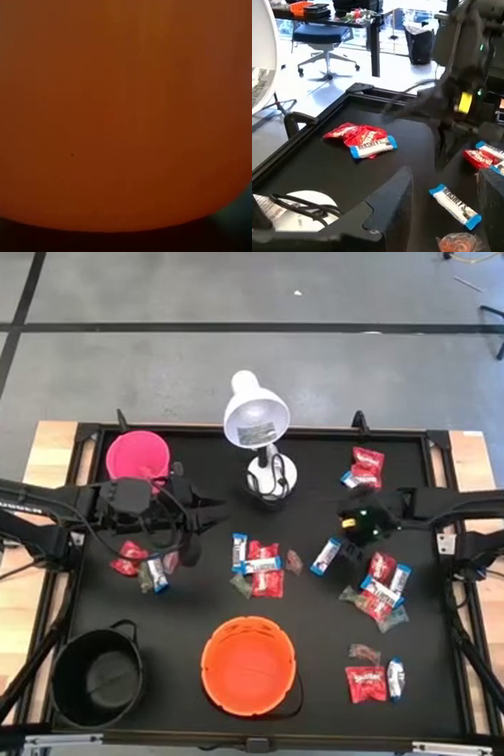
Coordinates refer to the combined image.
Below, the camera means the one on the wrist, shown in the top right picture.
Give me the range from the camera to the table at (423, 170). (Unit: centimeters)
49.3 cm.
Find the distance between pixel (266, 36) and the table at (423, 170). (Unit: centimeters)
35.2 cm.
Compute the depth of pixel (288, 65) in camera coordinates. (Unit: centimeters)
318.8 cm.
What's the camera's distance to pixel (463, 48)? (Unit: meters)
0.307 m.
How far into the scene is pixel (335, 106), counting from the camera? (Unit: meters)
0.679 m.
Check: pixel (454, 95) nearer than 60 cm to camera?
Yes.
